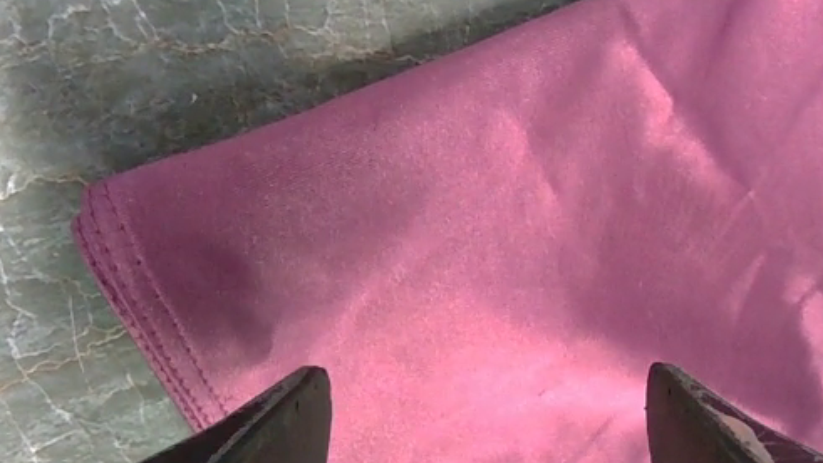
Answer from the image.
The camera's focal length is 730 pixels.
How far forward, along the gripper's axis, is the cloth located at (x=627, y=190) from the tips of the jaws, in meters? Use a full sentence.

The forward distance from the fingertips along the gripper's axis to the cloth located at (x=627, y=190) is 0.066 meters.

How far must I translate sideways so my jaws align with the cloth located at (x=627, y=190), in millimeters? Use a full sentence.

Centering the tool tip on the cloth located at (x=627, y=190) calls for a sideways translation of 39 millimeters to the right.

